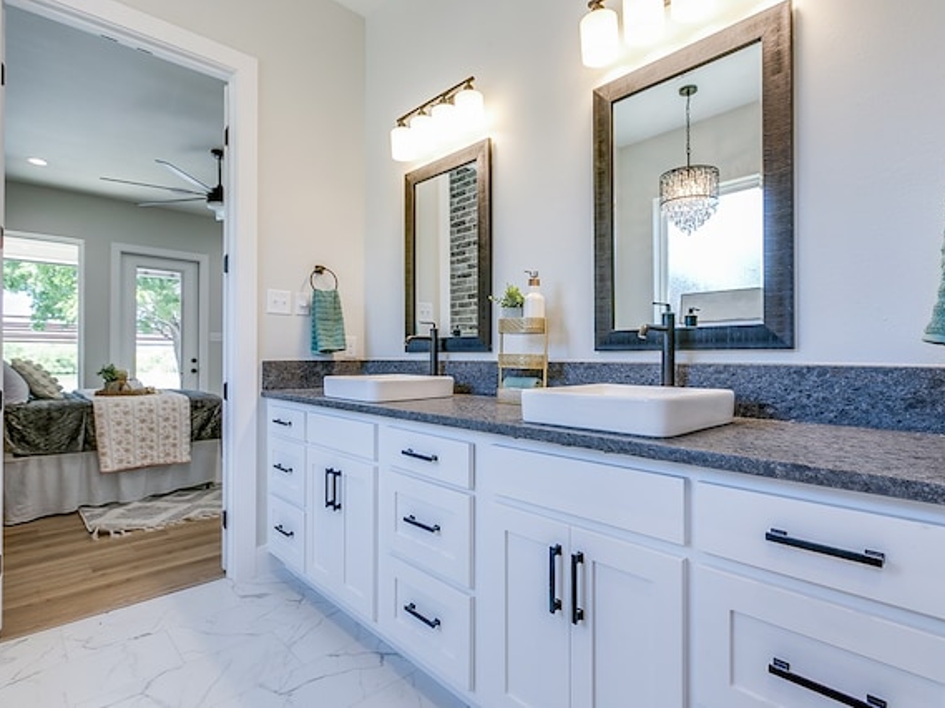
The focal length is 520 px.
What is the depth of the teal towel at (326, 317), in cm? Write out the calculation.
Edge pixels: (326, 289), (329, 354)
Real size: about 31.0 cm
Apparent size = sqrt((329 - 326)^2 + (354 - 289)^2) = 65 px
Distance from the camera = focal length * real size / apparent size = 520 * 31.0 / 65 = 248.0 cm
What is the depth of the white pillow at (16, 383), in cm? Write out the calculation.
Edge pixels: (6, 361), (8, 405)
Real size: about 29.0 cm
Apparent size = sqrt((8 - 6)^2 + (405 - 361)^2) = 44 px
Distance from the camera = focal length * real size / apparent size = 520 * 29.0 / 44 = 342.7 cm
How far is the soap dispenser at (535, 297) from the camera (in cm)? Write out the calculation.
Edge pixels: (533, 270), (534, 318)
Real size: about 16.5 cm
Apparent size = sqrt((534 - 533)^2 + (318 - 270)^2) = 48 px
Distance from the camera = focal length * real size / apparent size = 520 * 16.5 / 48 = 178.8 cm
